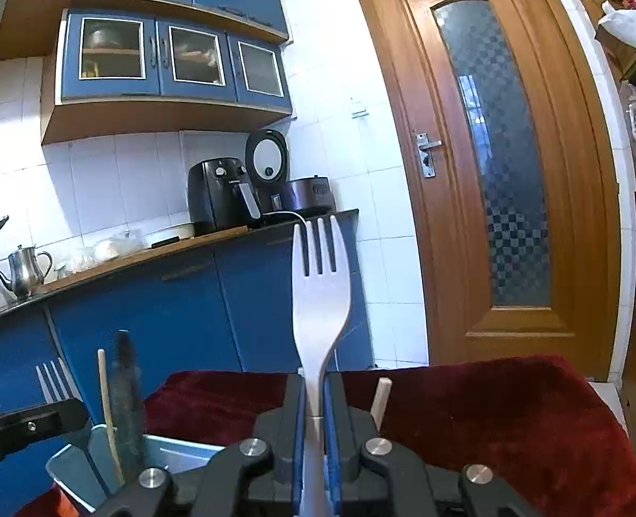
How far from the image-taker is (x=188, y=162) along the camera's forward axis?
4.440ft

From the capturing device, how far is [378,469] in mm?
68

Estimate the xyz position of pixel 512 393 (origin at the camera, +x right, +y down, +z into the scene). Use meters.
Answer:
(0.204, 0.133, 0.277)

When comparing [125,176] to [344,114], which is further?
[344,114]

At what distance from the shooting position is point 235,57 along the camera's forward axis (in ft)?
3.972

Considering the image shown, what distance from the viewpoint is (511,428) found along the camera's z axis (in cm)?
22.8

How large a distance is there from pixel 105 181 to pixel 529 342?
1776 millimetres

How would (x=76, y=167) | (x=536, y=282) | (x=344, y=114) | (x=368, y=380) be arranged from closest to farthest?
1. (x=368, y=380)
2. (x=76, y=167)
3. (x=536, y=282)
4. (x=344, y=114)

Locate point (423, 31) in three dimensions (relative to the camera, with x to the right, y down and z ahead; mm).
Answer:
(427, -945, 1069)

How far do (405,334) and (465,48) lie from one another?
1283 mm

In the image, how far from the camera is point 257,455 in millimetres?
69

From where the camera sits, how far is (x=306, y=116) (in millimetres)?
1489

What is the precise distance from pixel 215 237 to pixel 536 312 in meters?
1.181

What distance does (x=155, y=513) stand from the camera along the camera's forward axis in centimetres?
4.6

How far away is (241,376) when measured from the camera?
1.458 feet

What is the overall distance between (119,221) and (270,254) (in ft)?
2.030

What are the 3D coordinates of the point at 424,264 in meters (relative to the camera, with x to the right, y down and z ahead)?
(0.438, 0.018, 1.311)

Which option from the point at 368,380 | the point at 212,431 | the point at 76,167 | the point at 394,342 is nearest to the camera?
the point at 212,431

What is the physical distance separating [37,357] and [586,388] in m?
0.867

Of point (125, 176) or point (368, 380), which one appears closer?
point (368, 380)

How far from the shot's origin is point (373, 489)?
0.063 m

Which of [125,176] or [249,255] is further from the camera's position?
[125,176]

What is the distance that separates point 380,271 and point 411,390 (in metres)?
1.146
